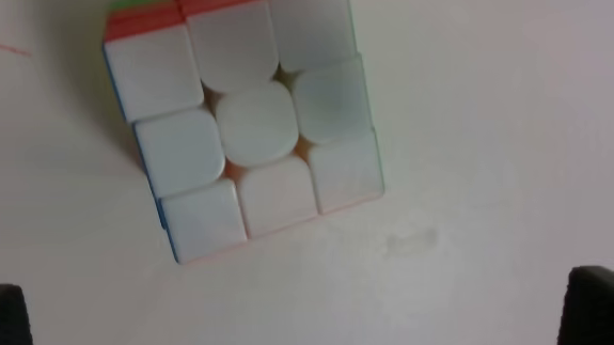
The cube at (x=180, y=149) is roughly 1.8 cm across.
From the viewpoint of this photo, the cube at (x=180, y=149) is 14.8 cm away.
